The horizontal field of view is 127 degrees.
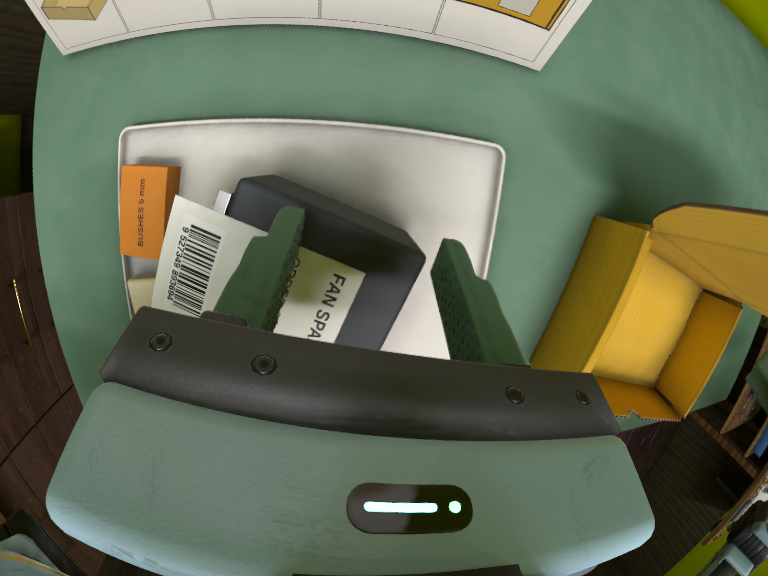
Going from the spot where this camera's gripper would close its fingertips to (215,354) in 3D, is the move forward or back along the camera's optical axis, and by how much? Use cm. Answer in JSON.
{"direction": "back", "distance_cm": 9.5}

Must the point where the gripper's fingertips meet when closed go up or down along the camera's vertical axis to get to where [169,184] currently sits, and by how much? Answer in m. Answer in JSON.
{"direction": "up", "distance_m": 0.054}

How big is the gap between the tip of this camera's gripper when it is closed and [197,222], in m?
0.10

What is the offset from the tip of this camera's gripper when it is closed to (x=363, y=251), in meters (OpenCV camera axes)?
(-0.005, 0.001, 0.028)

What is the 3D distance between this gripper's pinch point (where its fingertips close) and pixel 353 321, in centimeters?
5.8

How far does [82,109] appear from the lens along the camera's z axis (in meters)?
0.19

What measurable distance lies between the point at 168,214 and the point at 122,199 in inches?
1.68

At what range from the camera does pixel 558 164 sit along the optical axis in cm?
24.7

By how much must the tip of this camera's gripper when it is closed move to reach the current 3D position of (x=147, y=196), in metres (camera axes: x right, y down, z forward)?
(-0.166, -0.046, 0.053)

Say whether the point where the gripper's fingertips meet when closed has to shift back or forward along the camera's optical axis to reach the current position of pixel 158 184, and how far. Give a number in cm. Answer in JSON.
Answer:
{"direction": "forward", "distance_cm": 5.1}

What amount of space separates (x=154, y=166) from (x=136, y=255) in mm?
70

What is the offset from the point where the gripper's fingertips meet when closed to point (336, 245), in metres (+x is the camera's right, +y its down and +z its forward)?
(-0.019, -0.002, 0.025)

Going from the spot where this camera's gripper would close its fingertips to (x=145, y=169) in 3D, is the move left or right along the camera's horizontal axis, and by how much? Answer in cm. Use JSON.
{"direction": "left", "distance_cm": 16.6}

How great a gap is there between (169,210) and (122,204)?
4.2 cm

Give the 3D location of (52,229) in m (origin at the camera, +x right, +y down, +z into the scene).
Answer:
(-0.323, -0.057, 0.222)

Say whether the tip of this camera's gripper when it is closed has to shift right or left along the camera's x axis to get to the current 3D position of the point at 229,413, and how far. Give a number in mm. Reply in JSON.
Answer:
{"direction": "left", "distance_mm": 19}

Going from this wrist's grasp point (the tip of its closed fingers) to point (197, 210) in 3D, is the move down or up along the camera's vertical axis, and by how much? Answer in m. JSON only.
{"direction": "up", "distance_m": 0.021}

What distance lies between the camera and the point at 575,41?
21.0cm

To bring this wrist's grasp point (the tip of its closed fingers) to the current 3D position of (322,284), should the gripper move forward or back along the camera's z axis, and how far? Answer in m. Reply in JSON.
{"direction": "forward", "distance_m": 0.031}

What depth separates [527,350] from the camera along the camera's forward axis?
0.998ft
